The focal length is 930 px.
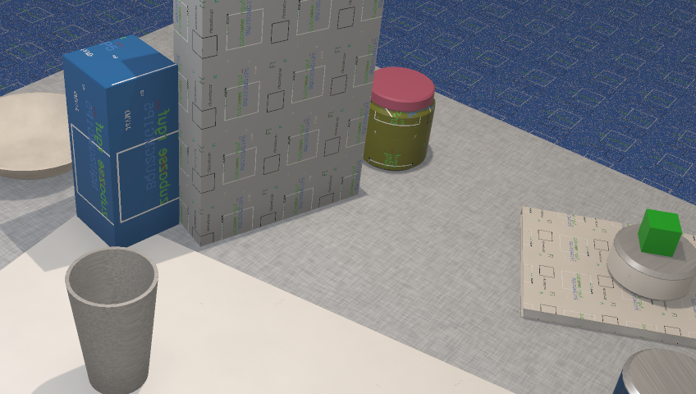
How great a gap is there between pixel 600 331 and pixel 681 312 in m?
0.086

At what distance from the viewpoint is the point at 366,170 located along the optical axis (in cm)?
105.1

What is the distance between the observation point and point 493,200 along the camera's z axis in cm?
102.8

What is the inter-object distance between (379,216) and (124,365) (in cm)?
34.9

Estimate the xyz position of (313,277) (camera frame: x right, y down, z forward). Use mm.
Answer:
(-33, 77, 896)

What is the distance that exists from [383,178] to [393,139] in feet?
0.158

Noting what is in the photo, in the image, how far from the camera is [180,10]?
31.48 inches

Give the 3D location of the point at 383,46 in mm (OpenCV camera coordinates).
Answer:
(113, -476, 2933)

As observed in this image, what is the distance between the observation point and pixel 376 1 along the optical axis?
34.26 inches

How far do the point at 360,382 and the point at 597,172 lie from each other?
0.456 meters

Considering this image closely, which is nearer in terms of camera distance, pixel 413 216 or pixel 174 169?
pixel 174 169

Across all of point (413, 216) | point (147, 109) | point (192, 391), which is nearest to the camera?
point (192, 391)

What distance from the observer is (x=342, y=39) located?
87.2cm

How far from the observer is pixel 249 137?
2.858 ft

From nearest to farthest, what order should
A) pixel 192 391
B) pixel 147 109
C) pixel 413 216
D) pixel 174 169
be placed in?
pixel 192 391 → pixel 147 109 → pixel 174 169 → pixel 413 216

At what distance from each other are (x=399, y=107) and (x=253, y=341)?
0.322m

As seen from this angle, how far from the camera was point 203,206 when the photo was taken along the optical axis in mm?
885

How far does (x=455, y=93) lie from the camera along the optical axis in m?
2.738

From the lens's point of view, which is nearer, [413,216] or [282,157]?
[282,157]

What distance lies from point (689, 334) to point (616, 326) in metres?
0.068

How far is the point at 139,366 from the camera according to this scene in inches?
29.18

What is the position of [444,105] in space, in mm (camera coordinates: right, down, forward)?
(123, -117, 1185)

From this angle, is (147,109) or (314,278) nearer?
(147,109)
